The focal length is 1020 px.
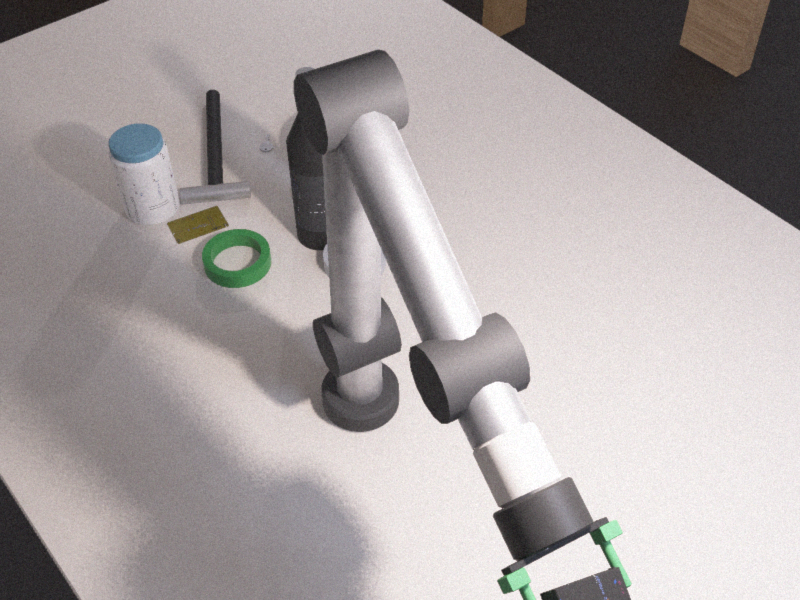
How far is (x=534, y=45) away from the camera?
327.5cm

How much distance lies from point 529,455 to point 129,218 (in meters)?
0.931

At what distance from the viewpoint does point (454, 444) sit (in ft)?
4.362

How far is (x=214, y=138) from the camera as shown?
171.3cm

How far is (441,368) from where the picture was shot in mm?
905

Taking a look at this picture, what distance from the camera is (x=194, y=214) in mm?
1625

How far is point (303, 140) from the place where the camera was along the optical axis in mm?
1422

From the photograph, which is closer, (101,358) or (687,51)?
(101,358)

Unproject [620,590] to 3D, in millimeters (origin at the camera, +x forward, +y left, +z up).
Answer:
(900, -195, -257)

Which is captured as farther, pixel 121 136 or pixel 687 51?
pixel 687 51

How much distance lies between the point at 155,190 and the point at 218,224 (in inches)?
4.41

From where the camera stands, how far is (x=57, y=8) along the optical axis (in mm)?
3447

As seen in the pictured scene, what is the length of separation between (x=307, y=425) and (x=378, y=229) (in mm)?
474

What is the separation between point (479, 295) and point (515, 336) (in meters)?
0.576

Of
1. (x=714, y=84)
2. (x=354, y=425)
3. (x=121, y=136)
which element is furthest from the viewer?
(x=714, y=84)

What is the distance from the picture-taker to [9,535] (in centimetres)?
211.9

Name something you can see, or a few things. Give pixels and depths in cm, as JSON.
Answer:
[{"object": "hammer", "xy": [214, 163], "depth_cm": 167.0}, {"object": "jar", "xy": [143, 173], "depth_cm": 152.7}]

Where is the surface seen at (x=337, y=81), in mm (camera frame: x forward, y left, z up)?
(940, 58, 202)
